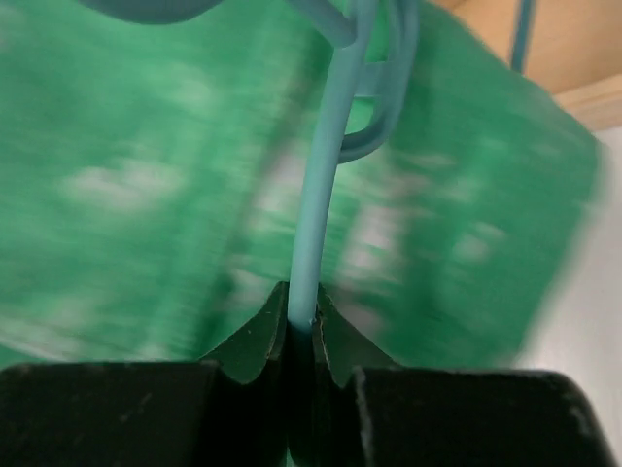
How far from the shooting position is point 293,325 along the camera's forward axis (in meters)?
0.10

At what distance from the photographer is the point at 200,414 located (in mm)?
32

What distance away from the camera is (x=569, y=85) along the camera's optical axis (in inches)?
13.41

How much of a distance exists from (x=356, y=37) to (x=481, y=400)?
0.299 feet

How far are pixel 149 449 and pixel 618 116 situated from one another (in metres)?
0.38

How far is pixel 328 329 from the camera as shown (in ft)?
0.31

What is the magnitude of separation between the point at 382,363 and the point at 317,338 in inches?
0.81

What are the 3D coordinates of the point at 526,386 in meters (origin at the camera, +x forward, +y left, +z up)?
(0.034, -0.020, -0.014)

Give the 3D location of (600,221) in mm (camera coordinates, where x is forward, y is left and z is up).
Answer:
(303, -233, 12)

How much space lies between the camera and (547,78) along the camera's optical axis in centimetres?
35.9

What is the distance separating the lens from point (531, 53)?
38.1cm

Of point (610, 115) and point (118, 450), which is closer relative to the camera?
point (118, 450)

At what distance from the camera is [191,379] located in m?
0.03

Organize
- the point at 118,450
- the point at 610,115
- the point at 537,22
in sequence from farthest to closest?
the point at 537,22
the point at 610,115
the point at 118,450

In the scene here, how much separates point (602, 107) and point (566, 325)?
0.17 m

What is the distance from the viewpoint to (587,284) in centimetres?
30.0

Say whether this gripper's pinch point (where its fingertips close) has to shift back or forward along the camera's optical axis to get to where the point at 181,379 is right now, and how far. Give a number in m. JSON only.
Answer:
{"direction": "back", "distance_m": 0.115}

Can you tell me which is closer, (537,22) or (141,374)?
(141,374)

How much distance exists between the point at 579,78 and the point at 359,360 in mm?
382

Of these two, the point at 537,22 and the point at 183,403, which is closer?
the point at 183,403

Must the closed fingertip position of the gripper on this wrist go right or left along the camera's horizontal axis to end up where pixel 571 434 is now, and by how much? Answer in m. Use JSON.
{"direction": "right", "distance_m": 0.026}

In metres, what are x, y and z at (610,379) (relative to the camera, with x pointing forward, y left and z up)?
(0.275, -0.219, -0.104)

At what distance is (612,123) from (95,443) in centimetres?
39.1

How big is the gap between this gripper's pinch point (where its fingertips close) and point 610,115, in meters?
0.30

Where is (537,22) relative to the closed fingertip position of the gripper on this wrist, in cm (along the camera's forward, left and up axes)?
(23.3, -23.4, 23.7)

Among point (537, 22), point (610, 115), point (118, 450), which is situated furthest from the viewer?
point (537, 22)

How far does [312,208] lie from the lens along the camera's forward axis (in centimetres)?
10.0
